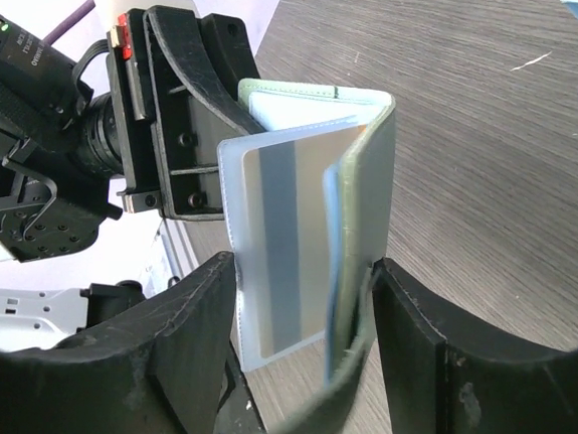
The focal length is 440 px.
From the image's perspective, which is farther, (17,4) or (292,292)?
(17,4)

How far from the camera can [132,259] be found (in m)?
0.81

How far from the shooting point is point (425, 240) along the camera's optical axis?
0.30 meters

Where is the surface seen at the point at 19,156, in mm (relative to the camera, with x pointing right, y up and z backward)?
(-160, 36, -266)

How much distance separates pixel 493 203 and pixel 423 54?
147mm

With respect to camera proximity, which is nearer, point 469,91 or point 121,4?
point 121,4

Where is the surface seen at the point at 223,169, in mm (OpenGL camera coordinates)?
(-19, 14, -129)

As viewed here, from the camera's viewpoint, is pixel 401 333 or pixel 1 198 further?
pixel 1 198

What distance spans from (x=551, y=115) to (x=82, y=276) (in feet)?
2.52

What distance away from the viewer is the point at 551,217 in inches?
9.19

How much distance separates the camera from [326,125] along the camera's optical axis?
0.467ft

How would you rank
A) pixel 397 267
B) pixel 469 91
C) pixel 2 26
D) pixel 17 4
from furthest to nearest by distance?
pixel 17 4
pixel 469 91
pixel 2 26
pixel 397 267

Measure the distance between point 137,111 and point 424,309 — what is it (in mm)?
171

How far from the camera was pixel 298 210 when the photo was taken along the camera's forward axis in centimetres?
14.1

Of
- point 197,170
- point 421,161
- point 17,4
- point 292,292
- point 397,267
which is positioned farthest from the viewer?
point 17,4

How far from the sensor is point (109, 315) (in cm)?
47.3

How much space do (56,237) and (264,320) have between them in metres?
0.22

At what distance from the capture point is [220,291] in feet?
0.39

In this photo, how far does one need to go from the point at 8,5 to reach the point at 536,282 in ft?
2.17

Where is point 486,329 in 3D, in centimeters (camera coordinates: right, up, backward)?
(3.8, -2.2, -8.1)

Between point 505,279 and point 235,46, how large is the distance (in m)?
0.20

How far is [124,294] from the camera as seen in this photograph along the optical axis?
497 mm

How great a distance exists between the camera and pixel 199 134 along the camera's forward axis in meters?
0.21
